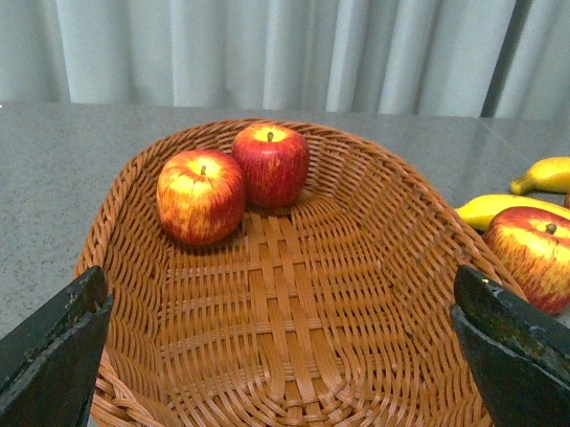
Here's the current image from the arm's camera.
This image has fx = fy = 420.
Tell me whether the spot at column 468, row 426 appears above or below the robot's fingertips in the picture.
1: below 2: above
1
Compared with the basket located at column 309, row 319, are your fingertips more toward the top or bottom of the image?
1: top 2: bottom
1
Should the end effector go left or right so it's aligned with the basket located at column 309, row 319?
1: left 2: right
2
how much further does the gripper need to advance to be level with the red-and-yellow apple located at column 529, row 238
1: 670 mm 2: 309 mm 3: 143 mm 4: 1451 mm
3
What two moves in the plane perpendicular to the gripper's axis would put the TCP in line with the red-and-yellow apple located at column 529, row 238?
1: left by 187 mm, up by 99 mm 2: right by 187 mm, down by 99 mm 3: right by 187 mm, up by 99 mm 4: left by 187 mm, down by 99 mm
2
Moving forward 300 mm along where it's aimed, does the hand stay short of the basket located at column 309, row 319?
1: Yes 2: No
2
